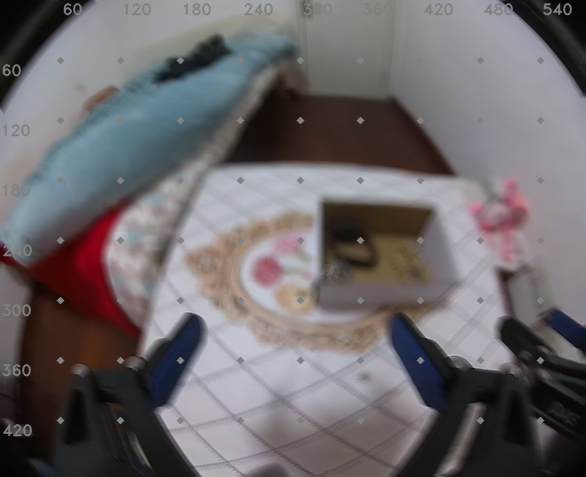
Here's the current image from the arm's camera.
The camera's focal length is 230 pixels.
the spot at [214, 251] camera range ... 32.8cm.
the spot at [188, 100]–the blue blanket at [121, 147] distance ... 21.1cm.
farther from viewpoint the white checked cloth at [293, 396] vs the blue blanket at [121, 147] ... The blue blanket.
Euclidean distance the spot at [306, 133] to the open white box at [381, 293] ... 138.4cm.
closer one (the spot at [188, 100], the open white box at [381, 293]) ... The open white box at [381, 293].
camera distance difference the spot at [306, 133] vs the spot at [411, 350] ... 127.3cm.
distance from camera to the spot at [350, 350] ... 24.1cm.
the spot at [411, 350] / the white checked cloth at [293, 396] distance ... 18.9cm.
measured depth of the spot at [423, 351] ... 7.1cm.
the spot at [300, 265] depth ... 30.9cm.
